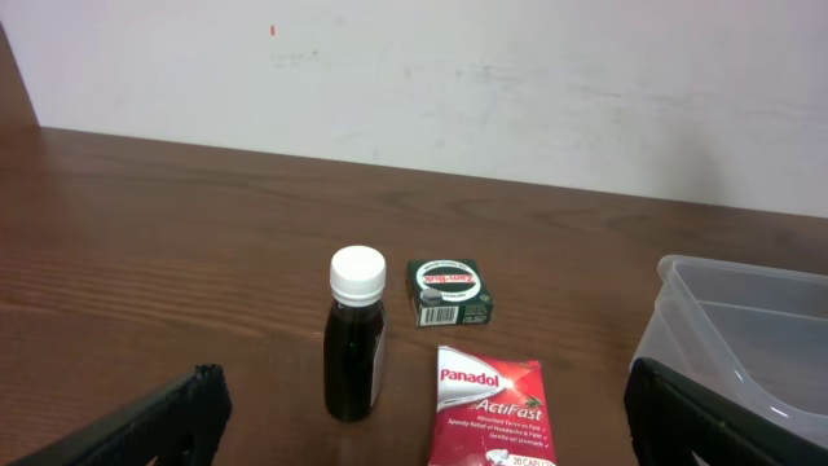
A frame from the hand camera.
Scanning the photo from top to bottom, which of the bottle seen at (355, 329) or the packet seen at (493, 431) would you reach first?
the bottle
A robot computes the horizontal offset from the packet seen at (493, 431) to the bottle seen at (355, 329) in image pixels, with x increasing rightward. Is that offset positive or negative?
negative
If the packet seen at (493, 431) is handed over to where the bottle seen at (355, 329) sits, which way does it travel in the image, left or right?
left
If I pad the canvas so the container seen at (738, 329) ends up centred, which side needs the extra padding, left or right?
right
